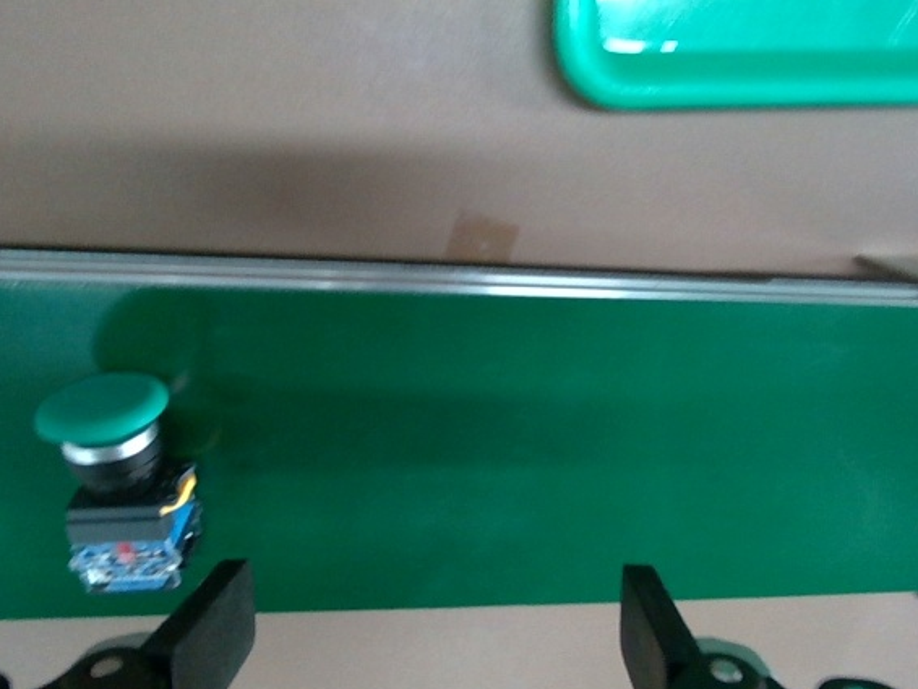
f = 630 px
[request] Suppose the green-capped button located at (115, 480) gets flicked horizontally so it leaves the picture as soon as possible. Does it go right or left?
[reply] left
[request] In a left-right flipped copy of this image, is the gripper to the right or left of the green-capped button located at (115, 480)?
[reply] left
